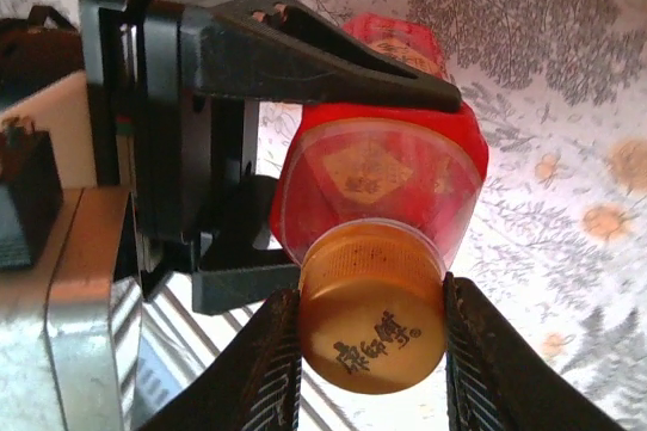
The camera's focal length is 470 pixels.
The orange cap at column 373, row 331 doesn't move. Which direction in the frame, up or down, does the red bottle have to travel to reach it?
Down
Would you say the orange cap at column 373, row 331 is narrower than 1.9in?
Yep
